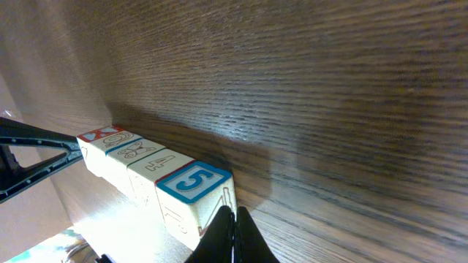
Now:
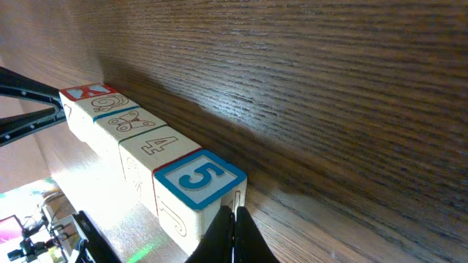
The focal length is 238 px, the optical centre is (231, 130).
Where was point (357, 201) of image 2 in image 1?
[315, 179]
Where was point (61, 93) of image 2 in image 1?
[78, 138]
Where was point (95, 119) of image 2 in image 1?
[107, 152]
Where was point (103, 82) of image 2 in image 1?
[112, 125]
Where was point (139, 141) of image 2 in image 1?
[143, 162]
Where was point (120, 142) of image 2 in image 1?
[128, 165]
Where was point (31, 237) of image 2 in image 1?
out of view
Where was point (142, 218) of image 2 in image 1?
[160, 245]
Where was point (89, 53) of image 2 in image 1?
[98, 103]
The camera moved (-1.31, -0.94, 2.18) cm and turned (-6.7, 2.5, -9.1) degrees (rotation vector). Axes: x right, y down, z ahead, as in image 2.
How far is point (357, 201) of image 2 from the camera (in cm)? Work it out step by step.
In image 1: (315, 179)
Lens distortion: small
Without the rotation = (315, 179) rotated by (6.7, -2.5, 9.1) degrees = (296, 162)
Disparity in x = 296 - 357 = -61 px
Pixels from centre = 296 - 231 = 65 px
Depth = (focal length * move right - pixels from centre * move ahead) / disparity = (238 * (-1.31) - 65 * 2.18) / (-61) = (-311.78 - 141.7) / (-61) = -453.48 / (-61) = 7.4 cm
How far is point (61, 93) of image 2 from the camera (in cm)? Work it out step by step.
In image 1: (78, 138)
Lens distortion: small
Without the rotation = (78, 138) rotated by (6.7, -2.5, 9.1) degrees = (64, 84)
Disparity in y = 84 - 93 = -9 px, too small to triangulate
Depth: about 16.0 cm
